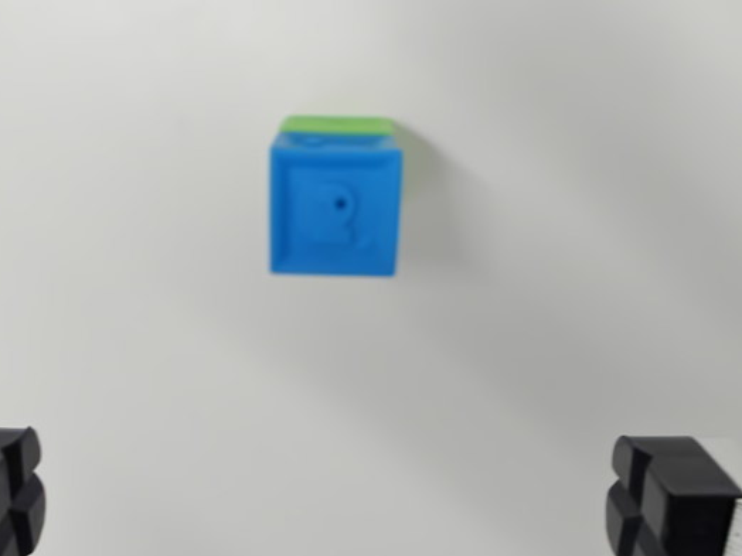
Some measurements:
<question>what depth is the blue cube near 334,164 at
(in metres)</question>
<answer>0.289m</answer>
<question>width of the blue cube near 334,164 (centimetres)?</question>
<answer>5.3cm</answer>
